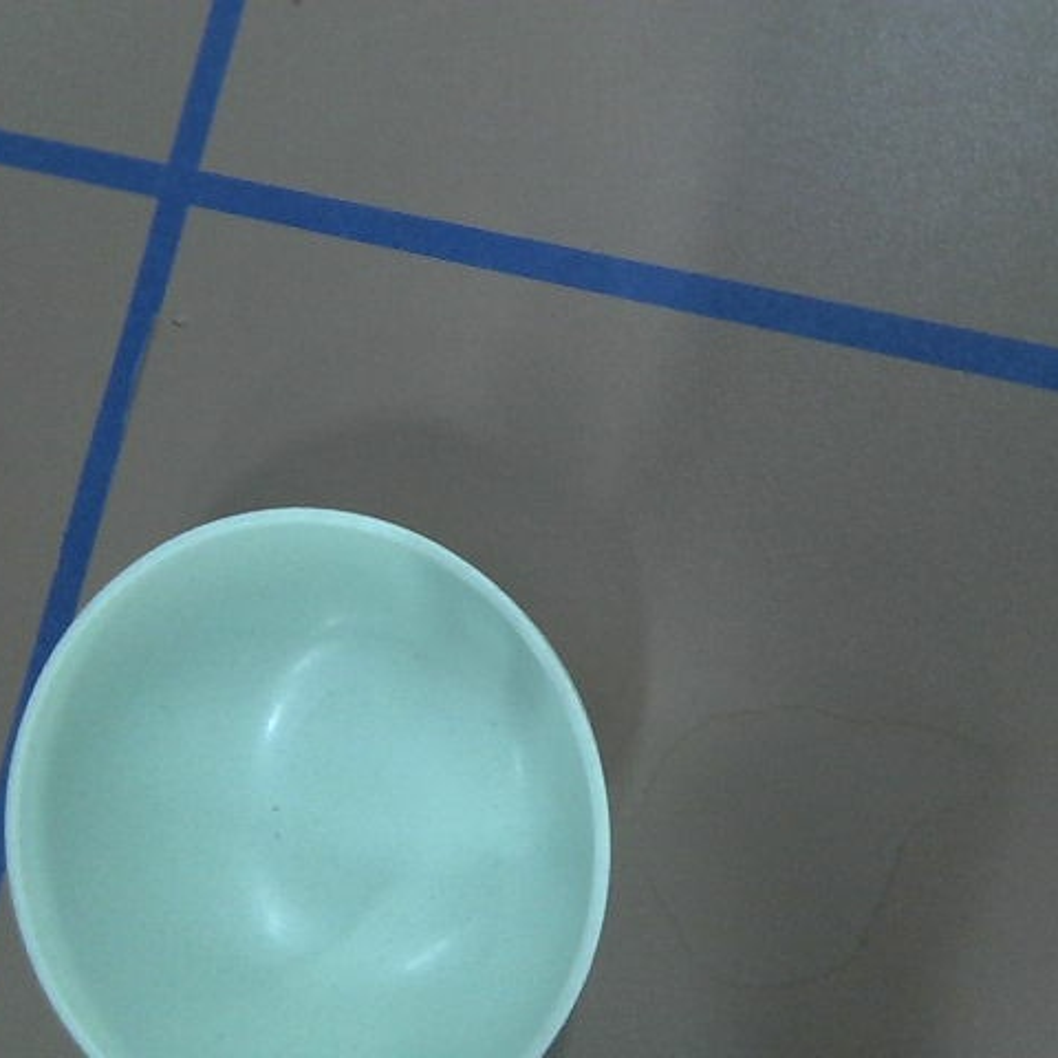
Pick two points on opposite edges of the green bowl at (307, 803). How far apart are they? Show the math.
Actual span ≈ 13.0 cm
Edge pixels: (9, 783), (602, 783)
Span in the image = 602 - 9 = 593 px
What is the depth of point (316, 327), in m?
0.277
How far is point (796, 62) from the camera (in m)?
0.254
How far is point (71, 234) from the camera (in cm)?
29.3
